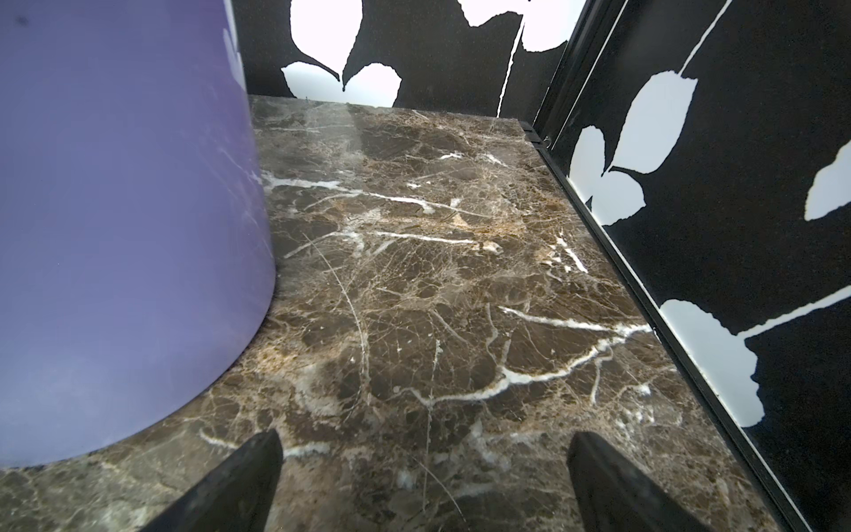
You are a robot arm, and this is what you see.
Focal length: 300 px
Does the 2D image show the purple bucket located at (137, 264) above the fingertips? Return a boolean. True.
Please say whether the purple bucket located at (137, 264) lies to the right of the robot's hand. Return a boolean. false
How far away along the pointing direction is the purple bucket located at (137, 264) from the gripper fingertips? Looks like 2.2 cm.
